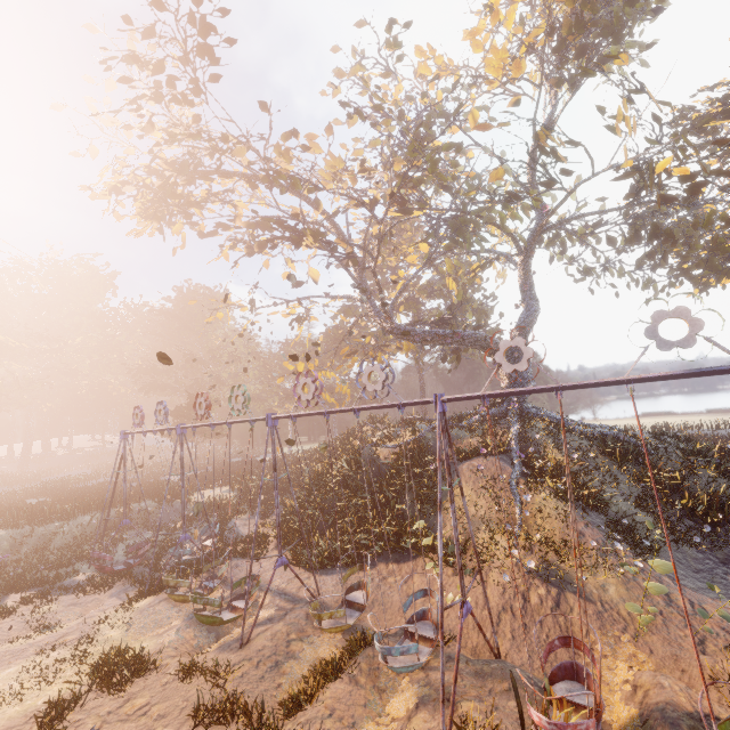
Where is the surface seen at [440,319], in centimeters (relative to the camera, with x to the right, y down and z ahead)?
(554, -329, 2666)

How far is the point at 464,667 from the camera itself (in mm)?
8609

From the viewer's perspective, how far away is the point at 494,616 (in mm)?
10391

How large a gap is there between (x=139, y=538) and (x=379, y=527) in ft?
49.4

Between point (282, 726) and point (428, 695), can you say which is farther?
point (428, 695)

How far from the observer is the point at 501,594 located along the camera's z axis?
1084 cm

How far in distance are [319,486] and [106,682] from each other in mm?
11523

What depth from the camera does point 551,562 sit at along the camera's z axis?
1120 centimetres

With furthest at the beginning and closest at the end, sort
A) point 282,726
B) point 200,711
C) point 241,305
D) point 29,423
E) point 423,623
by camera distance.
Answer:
point 29,423
point 241,305
point 423,623
point 200,711
point 282,726

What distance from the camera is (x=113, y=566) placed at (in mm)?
16688

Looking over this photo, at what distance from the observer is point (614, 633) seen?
9406 mm

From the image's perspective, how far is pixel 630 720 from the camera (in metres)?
7.32

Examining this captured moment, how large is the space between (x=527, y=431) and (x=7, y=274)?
7466 cm

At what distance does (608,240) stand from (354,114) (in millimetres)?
20521

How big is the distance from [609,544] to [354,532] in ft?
32.6

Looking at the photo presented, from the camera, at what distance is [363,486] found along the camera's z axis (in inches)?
684

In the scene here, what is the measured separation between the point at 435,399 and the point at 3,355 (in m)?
67.8

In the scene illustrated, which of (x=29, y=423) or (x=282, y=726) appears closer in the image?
(x=282, y=726)

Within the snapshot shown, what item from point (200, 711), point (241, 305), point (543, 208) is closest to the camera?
point (200, 711)

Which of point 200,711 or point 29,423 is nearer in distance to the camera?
point 200,711

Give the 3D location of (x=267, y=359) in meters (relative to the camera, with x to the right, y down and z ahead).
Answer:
(-17.55, -0.92, 65.69)

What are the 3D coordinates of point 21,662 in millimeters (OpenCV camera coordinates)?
(-9613, 8306, 10203)

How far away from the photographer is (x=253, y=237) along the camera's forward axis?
22.2 metres
